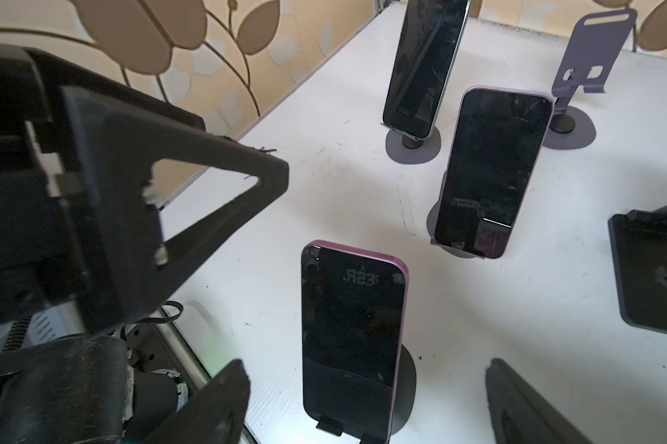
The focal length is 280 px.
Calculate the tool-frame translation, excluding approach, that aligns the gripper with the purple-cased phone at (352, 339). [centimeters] Left: 0.8 cm, then down: 6.7 cm
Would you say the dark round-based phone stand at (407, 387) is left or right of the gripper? Right
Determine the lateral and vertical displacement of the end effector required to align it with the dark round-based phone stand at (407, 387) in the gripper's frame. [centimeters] Right: 4.1 cm, then down: 17.1 cm
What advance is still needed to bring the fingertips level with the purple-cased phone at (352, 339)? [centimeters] About 7.1 cm
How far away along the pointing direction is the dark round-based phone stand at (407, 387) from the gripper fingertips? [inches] About 4.2 in
